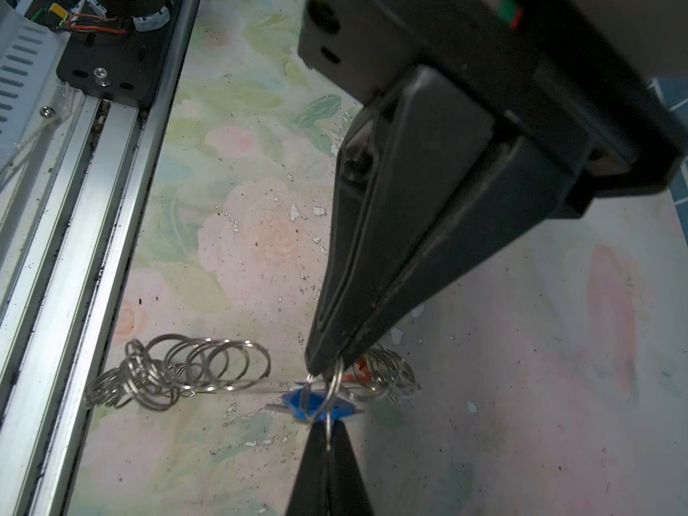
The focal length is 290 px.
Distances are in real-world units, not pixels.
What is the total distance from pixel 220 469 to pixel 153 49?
334 millimetres

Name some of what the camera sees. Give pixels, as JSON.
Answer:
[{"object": "blue tag", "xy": [306, 404]}, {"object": "thin wire hoop", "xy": [336, 383]}]

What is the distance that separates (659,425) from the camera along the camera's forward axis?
347 mm

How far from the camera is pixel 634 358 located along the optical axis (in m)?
0.36

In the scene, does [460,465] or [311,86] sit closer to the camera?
[460,465]

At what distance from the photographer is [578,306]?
35.8 cm

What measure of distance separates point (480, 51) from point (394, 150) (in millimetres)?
22

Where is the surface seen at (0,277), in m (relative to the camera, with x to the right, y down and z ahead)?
(-0.237, 0.012, 0.184)

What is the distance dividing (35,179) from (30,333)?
10.8 centimetres

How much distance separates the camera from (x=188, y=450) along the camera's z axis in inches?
7.52

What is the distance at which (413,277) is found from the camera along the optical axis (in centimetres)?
7.8

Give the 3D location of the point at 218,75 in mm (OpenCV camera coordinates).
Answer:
(-126, -169, 287)

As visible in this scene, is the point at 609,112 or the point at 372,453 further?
the point at 372,453

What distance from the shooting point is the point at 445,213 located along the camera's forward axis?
0.241 feet

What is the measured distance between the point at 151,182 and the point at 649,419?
56.9 centimetres

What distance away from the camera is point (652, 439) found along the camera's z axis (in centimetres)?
33.7

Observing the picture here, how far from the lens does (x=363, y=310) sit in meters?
0.08
